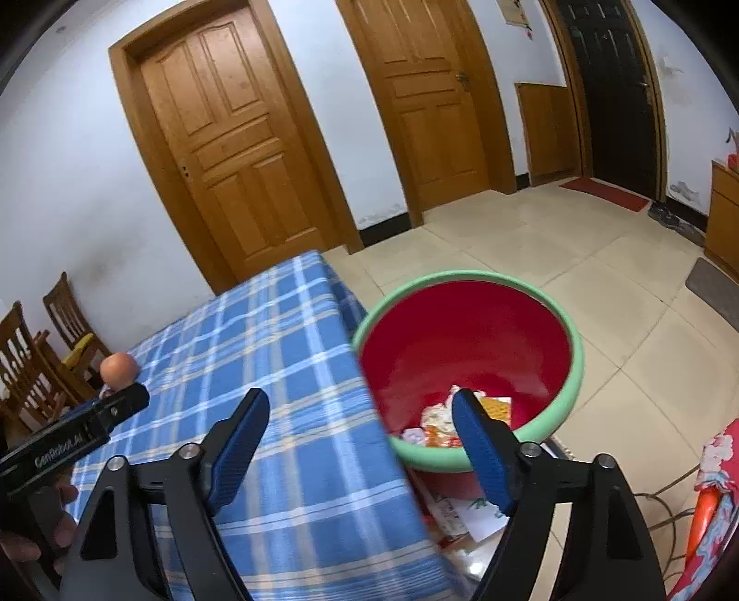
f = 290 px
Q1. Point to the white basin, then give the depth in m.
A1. Not in frame

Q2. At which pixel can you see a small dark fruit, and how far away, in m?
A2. No small dark fruit in view

